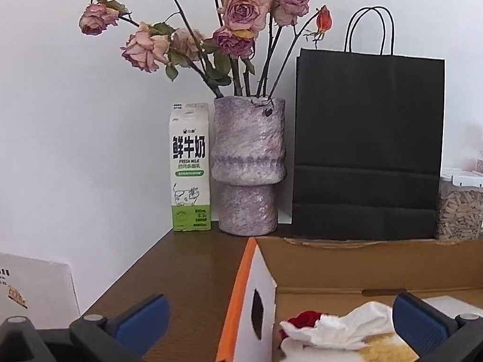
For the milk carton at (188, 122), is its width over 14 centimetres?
No
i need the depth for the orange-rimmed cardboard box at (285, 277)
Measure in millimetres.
Roughly 412 millimetres.
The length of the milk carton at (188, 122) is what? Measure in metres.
I make the milk carton at (188, 122) about 0.232 metres.
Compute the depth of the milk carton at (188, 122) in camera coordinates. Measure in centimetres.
Its depth is about 59.1 centimetres.
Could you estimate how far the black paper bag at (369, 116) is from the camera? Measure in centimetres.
55.8 centimetres.
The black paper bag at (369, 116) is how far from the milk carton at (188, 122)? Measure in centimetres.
I get 31.0 centimetres.
